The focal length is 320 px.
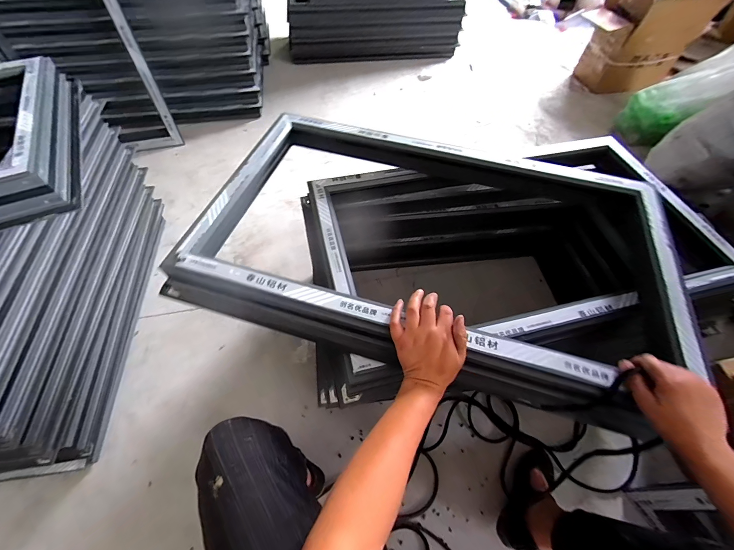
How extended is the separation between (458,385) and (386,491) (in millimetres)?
630

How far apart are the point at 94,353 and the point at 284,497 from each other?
0.796 meters

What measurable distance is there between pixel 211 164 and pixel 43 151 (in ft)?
3.229

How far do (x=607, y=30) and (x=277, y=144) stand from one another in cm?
212.3

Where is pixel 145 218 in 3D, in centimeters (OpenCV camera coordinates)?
(-80.9, -20.5, 115.8)

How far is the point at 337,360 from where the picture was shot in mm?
571

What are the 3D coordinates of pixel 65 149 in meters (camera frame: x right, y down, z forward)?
(-0.650, -0.269, 0.683)

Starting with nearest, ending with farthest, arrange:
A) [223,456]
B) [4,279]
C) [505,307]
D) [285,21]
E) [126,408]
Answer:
[223,456]
[4,279]
[126,408]
[505,307]
[285,21]

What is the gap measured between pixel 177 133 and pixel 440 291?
4.801 feet

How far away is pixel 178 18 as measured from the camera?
1.313 metres

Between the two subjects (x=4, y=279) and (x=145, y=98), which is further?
(x=145, y=98)

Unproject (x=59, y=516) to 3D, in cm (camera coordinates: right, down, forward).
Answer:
(-75.7, 59.5, 78.0)

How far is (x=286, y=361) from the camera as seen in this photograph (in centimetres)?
99.1

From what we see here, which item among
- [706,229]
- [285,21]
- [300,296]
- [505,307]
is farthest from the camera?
[285,21]

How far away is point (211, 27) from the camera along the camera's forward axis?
54.13 inches

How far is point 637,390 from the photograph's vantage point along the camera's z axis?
0.420m

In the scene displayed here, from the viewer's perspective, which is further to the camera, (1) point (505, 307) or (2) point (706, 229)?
(1) point (505, 307)

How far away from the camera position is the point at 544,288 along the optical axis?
47.03 inches

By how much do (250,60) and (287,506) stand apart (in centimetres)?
181.8

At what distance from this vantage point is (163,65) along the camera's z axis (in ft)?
4.559

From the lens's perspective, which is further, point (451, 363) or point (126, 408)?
point (126, 408)

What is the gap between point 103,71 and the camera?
53.77 inches

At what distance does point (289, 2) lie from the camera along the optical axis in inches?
78.03
